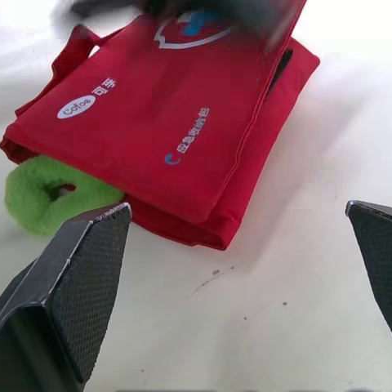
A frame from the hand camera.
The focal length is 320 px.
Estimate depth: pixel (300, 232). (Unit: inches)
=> around 6.9 in
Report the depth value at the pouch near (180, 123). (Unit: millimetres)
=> around 186 mm
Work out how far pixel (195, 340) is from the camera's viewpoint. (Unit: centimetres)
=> around 14.3 cm
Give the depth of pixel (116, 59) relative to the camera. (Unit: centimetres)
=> around 23.3 cm
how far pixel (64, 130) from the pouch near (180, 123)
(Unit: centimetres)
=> around 7.1 cm
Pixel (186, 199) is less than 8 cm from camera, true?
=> no
